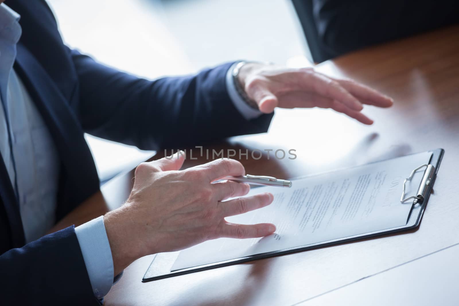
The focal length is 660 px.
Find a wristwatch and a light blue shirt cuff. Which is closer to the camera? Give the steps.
Wristwatch: pixel (240, 85), depth ~ 89.4 cm
Light blue shirt cuff: pixel (97, 255), depth ~ 62.3 cm
Depths: 62.3 < 89.4
Answer: light blue shirt cuff
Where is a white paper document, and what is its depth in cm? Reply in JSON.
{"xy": [321, 210], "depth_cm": 65.3}
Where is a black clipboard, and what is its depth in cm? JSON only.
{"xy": [412, 222], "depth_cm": 58.4}
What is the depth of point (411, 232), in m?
0.578
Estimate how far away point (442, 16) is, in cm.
103.9
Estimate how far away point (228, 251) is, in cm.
63.9
